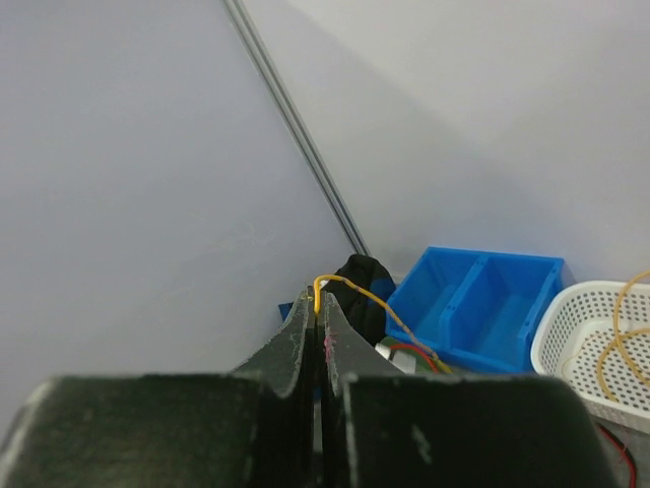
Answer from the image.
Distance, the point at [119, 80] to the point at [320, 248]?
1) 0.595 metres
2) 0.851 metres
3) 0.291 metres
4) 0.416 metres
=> 1
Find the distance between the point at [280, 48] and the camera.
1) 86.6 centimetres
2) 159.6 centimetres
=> 1
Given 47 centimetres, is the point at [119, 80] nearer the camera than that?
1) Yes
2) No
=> 2
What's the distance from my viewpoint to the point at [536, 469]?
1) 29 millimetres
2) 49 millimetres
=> 1
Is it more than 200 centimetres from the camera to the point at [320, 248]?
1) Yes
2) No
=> 2
